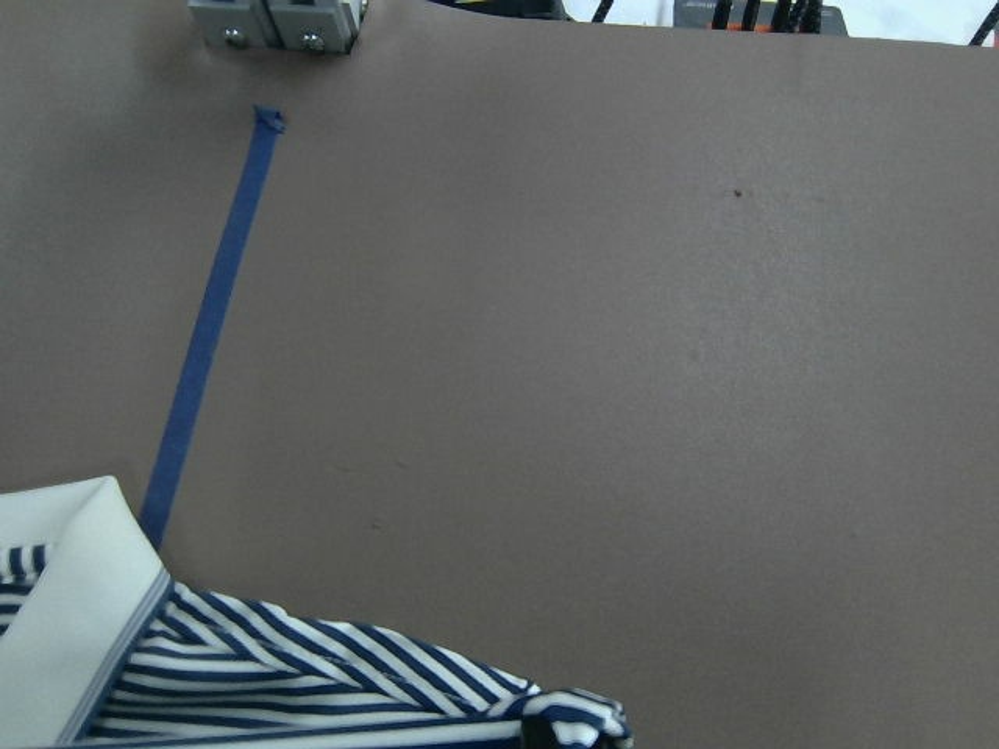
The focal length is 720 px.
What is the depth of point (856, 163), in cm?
27.2
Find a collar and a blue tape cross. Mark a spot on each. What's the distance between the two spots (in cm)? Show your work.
Collar: pixel (102, 584), depth ≈ 22.2 cm
Blue tape cross: pixel (178, 433), depth ≈ 24.9 cm
Offset across the image ≈ 4.6 cm
Depth offset = 24.9 - 22.2 = 2.7 cm
Distance = √(offset across the image² + depth offset²) = √(4.6² + 2.7²) = 5.3 cm
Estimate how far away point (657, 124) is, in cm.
28.3
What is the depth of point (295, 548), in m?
0.233
